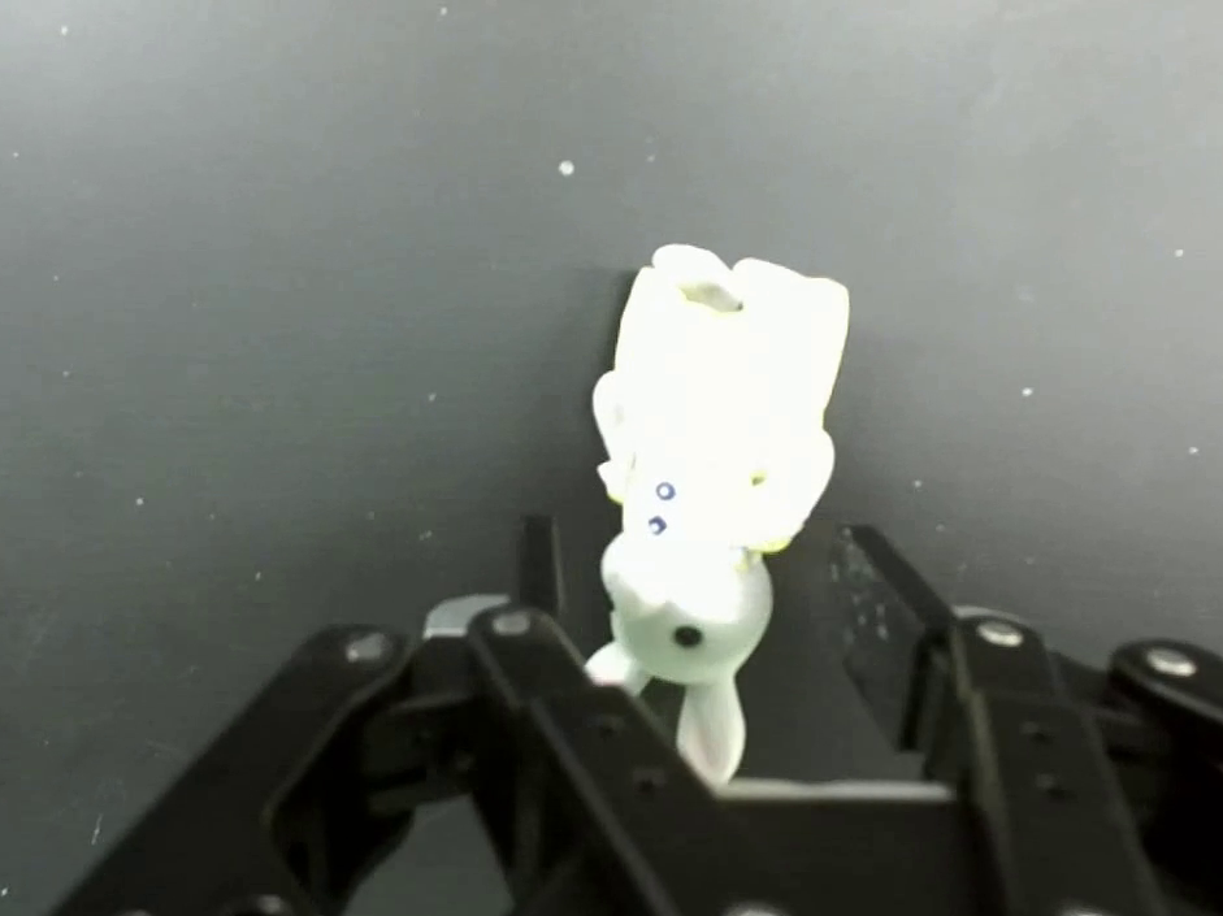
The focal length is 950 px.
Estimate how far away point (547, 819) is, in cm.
10.0
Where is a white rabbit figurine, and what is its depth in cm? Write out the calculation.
Position in the image: (712, 394)
Endpoints: (602, 477), (792, 537)
Span in pixels = √((792 − 602)² + (537 − 477)²) = 199 px
Physical span ≈ 3.8 cm
Depth = focal length × physical span ÷ span in pixels = 950 × 3.8 ÷ 199 = 18.1 cm
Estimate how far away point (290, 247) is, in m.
0.193
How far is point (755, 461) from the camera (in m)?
0.167
